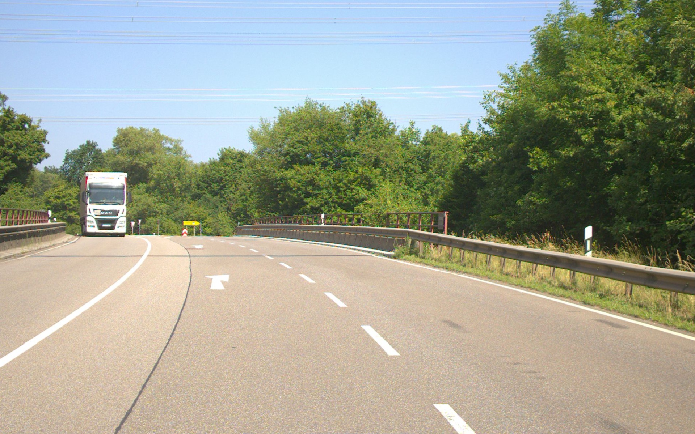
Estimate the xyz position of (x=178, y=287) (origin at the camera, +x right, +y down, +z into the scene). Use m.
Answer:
(-2.95, 1.32, 21.94)

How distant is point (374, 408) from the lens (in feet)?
29.9

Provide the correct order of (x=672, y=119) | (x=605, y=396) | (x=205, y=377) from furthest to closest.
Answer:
(x=672, y=119)
(x=205, y=377)
(x=605, y=396)

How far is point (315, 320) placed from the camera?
15.9 metres

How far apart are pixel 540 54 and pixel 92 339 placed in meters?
27.5

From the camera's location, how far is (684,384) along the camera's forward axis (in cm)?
1051

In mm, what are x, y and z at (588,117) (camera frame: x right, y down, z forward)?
(6721, -2610, 34265)

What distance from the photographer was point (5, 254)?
33414mm

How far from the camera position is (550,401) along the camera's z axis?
31.4ft

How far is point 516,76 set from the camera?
4105 cm

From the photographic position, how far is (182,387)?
10.1m

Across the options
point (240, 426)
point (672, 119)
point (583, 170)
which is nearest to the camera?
point (240, 426)

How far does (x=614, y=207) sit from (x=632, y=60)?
13.9ft

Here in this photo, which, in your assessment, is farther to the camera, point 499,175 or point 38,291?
point 499,175

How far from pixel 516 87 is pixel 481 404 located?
3251 centimetres

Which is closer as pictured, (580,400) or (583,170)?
(580,400)

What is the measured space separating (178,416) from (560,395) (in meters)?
3.10

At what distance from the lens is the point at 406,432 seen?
8.21m

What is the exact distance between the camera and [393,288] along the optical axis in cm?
2206

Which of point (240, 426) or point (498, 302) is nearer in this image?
point (240, 426)

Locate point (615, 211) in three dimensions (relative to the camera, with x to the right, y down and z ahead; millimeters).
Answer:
(7857, -20, 36082)

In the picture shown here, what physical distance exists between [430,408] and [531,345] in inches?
171

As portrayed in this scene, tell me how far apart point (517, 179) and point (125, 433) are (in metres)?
31.5
